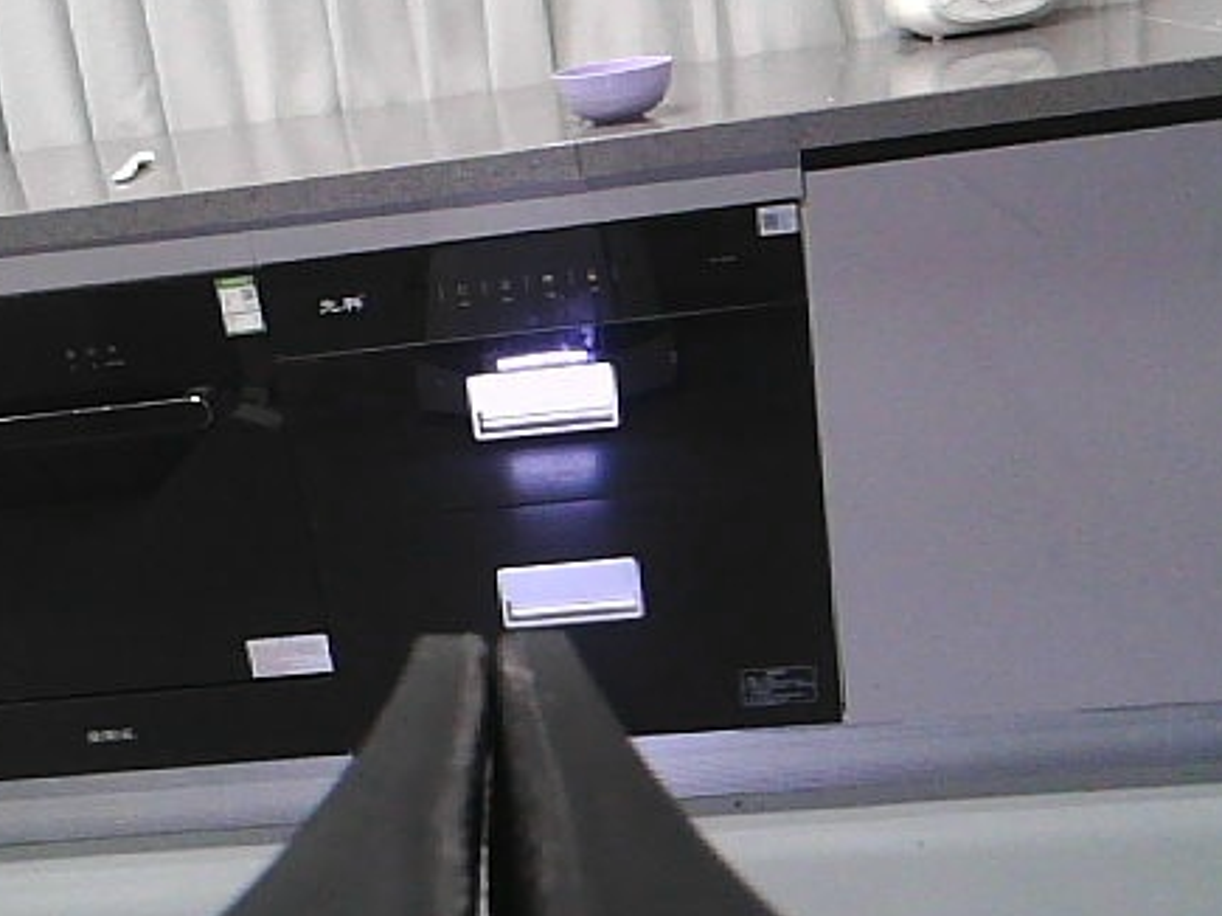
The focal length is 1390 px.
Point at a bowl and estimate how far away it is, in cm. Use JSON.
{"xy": [594, 94], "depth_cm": 149.5}
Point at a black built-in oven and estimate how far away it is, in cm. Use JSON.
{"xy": [144, 524], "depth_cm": 159.4}
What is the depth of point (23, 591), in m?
1.637
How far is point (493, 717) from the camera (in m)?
0.104
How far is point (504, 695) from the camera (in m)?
0.106
